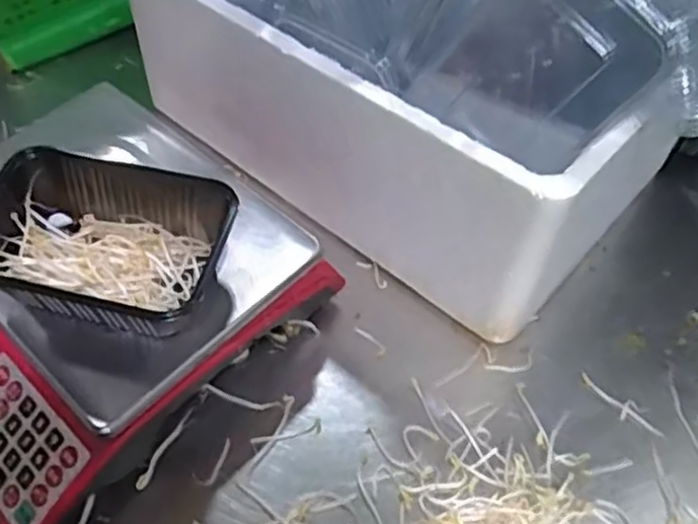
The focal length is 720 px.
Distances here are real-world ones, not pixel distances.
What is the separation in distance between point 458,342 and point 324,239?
0.164 m

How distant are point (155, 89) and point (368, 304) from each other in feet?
1.116

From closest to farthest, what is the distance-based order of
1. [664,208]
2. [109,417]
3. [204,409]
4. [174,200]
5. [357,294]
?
[109,417] < [174,200] < [204,409] < [357,294] < [664,208]

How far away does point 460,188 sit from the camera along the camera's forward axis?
55.0 centimetres

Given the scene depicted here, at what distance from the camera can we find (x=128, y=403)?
48.9 cm

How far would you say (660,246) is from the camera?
28.65 inches

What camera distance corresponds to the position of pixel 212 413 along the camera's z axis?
23.76 inches

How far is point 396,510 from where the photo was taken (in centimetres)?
56.0

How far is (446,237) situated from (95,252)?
0.932 ft

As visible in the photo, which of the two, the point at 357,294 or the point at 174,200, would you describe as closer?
the point at 174,200

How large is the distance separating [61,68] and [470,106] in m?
0.538

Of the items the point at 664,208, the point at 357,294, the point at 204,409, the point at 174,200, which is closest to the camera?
the point at 174,200

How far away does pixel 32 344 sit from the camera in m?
0.511

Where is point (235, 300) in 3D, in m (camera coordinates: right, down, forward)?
(-0.085, 0.029, 0.535)

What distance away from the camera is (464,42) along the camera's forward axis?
54.6cm

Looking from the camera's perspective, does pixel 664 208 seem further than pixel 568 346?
Yes

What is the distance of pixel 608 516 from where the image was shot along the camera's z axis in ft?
1.855

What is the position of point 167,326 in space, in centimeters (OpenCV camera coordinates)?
(-13.1, 4.7, 51.3)

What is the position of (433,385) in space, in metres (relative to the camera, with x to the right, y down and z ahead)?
(0.070, 0.104, 0.620)

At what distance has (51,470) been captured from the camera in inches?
19.57

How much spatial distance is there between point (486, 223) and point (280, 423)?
0.765ft

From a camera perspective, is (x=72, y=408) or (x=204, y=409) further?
(x=204, y=409)

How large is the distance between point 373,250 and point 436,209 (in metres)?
0.114
